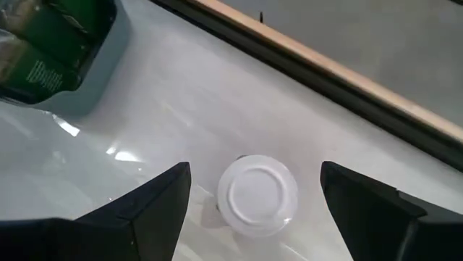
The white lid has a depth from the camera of 128 millimeters.
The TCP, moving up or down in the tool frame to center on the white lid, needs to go 17 millimeters down.
